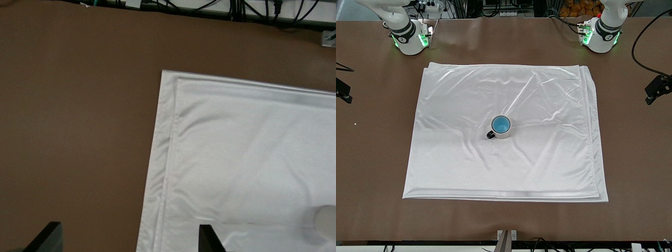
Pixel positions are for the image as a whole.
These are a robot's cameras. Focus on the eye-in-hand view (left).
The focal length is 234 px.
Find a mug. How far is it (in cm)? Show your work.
Position in the image: (325, 219)
Endpoints: (324, 206), (324, 238)
Apparent span = 238 − 206 = 32 px
Real span ≈ 7.8 cm
Depth = focal length × real span ÷ apparent span = 234 × 7.8 ÷ 32 = 57.0 cm
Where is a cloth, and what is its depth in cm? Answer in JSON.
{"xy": [239, 169], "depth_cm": 59.2}
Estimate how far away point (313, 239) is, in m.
0.584
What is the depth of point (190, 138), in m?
0.595
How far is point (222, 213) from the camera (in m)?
0.587
